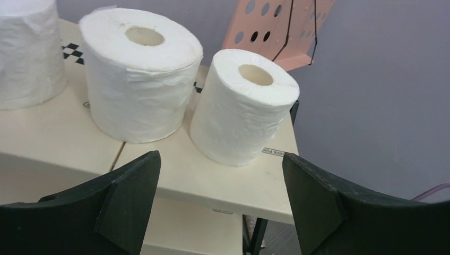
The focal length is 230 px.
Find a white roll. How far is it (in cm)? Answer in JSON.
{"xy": [143, 55], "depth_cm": 20.3}
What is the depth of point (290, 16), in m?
0.383
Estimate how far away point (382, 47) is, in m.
0.584
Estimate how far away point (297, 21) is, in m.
0.464
